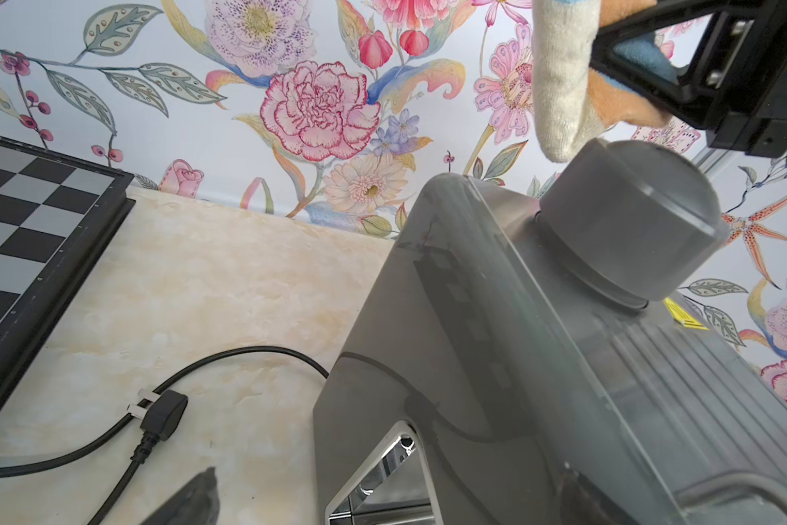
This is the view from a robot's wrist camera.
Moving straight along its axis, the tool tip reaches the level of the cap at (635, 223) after 72 millimetres.
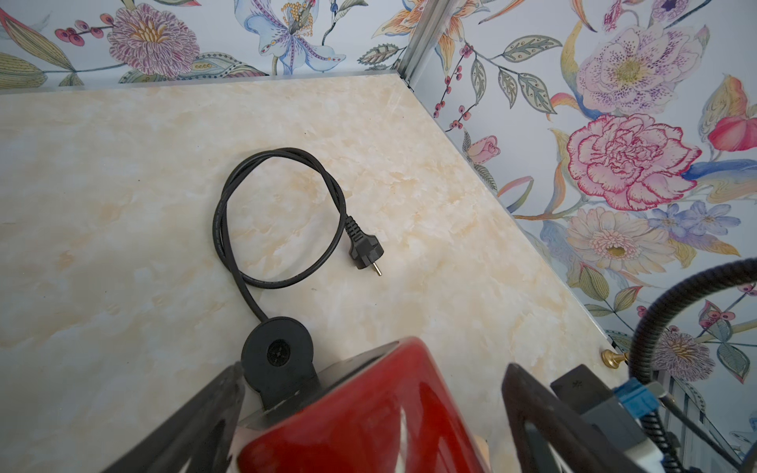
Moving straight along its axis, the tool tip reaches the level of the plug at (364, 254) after 197 millimetres.
